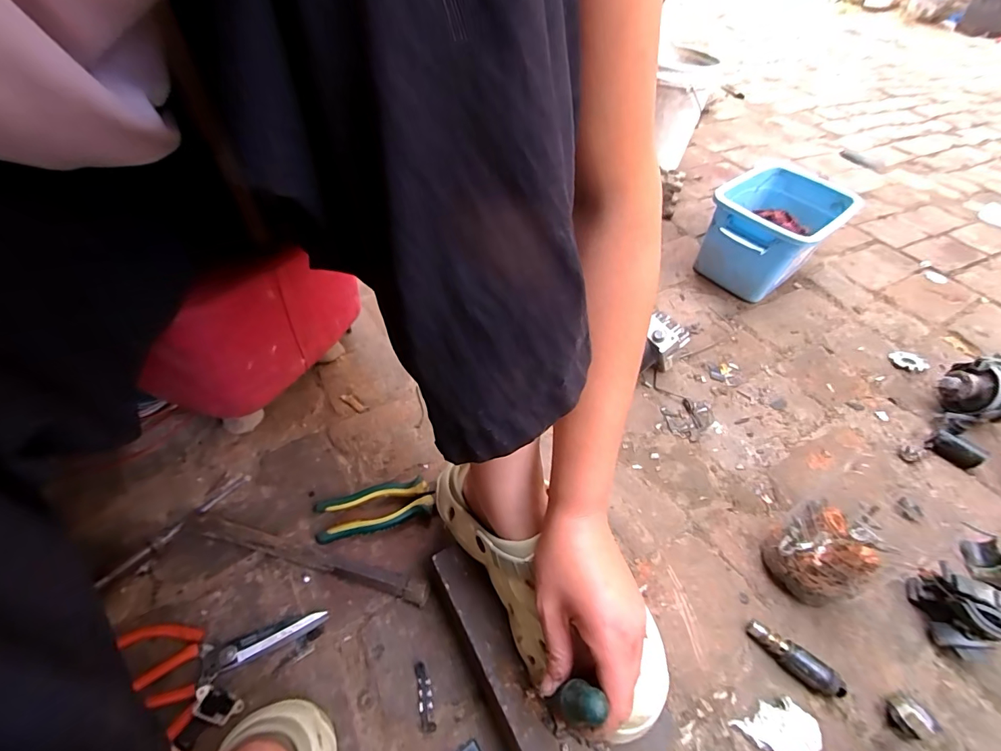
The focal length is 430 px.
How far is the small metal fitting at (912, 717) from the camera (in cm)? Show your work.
Endpoints: (886, 698), (931, 736)
Real span ≈ 5.4 cm
Apparent span = √((931 - 886)² + (736 - 698)²) = 59 px
Depth = focal length × real span / apparent span = 430 × 5.4 / 59 = 39.4 cm
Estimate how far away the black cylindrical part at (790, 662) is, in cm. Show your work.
Endpoints: (746, 624), (845, 695)
Real span ≈ 12.2 cm
Apparent span = √((845 - 746)² + (695 - 624)²) = 122 px
Depth = focal length × real span / apparent span = 430 × 12.2 / 122 = 43.0 cm
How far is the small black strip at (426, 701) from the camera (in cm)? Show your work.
Endpoints: (421, 661), (428, 732)
Real span ≈ 6.5 cm
Apparent span = √((428 - 421)² + (732 - 661)²) = 71 px
Depth = focal length × real span / apparent span = 430 × 6.5 / 71 = 39.4 cm
